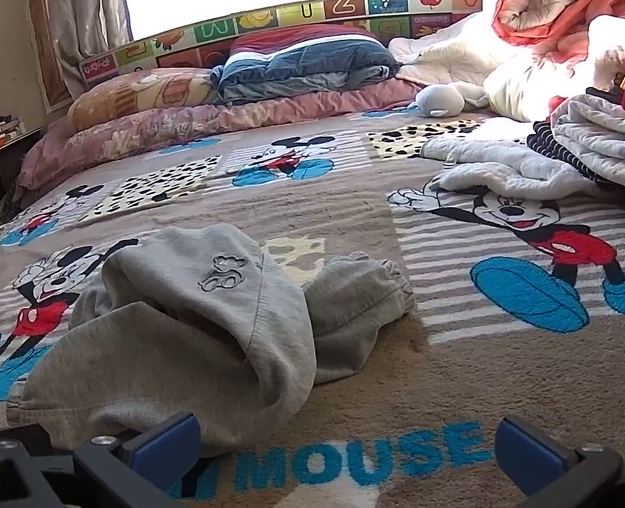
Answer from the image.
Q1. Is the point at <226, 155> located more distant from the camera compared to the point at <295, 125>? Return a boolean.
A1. False

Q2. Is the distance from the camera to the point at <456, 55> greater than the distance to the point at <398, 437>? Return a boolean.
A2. True

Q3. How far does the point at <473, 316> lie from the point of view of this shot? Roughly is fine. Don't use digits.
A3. Thirty-four centimetres

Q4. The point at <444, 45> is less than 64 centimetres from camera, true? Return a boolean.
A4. False

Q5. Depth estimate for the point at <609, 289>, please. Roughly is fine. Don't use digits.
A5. Thirty-four centimetres

